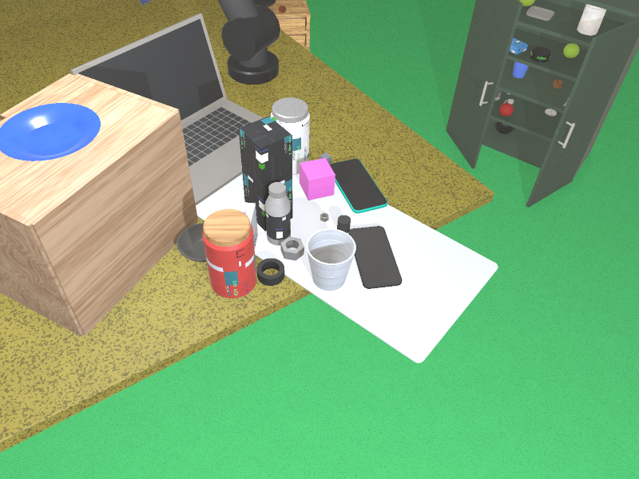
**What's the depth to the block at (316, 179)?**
~111.9 centimetres

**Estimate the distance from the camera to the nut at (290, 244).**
~105.5 centimetres

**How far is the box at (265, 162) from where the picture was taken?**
~97.3 centimetres

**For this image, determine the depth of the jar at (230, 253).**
~88.9 centimetres

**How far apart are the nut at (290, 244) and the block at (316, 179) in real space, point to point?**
~15.2 centimetres

